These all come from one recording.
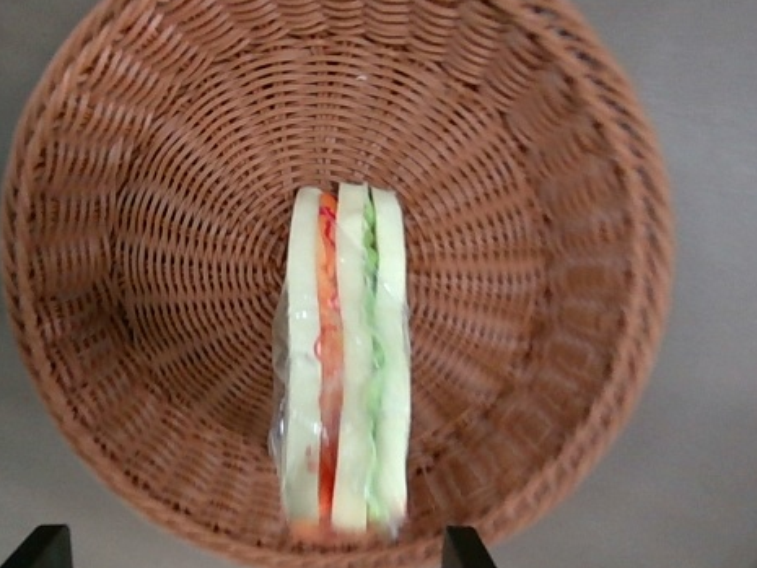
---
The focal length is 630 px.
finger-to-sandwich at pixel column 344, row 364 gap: 9.5 cm.
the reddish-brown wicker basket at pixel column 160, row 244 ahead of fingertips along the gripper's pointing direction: 17.1 cm.
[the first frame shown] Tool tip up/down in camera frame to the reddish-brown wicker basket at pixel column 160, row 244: Up.
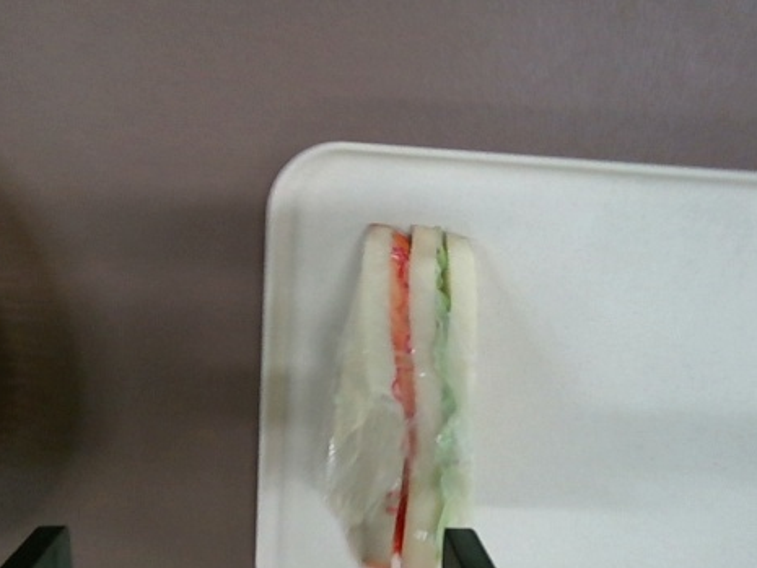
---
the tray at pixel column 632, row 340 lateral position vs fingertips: Right by 16.4 cm.
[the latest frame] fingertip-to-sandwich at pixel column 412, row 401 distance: 11.3 cm.
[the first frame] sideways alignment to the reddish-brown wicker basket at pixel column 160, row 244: Left by 6.2 cm.
